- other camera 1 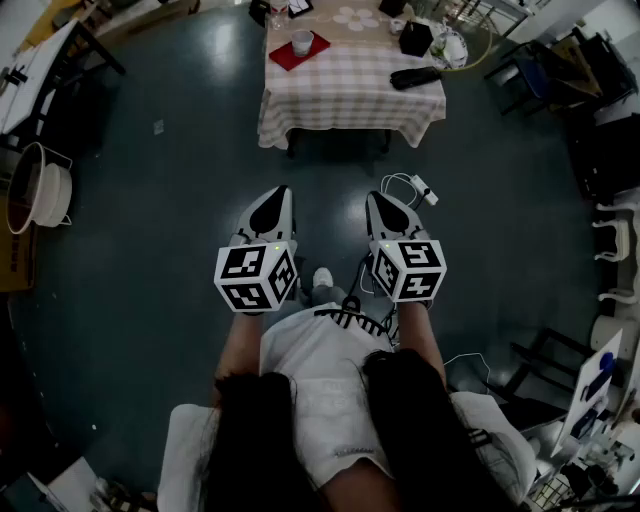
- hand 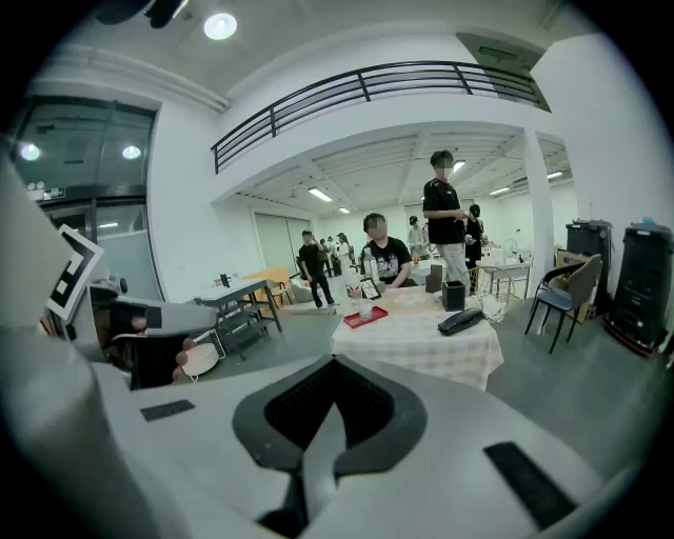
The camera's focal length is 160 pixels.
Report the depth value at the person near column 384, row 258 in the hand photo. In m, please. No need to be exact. Approximately 1.5 meters.
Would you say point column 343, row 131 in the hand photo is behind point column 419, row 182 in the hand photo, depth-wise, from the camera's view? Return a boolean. False
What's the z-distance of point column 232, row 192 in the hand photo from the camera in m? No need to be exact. Approximately 2.3 meters.
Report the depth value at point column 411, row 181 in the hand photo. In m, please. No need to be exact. Approximately 4.0 meters.
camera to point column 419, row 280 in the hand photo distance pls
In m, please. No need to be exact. Approximately 2.3 meters.
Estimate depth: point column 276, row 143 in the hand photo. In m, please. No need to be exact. Approximately 1.8 meters.
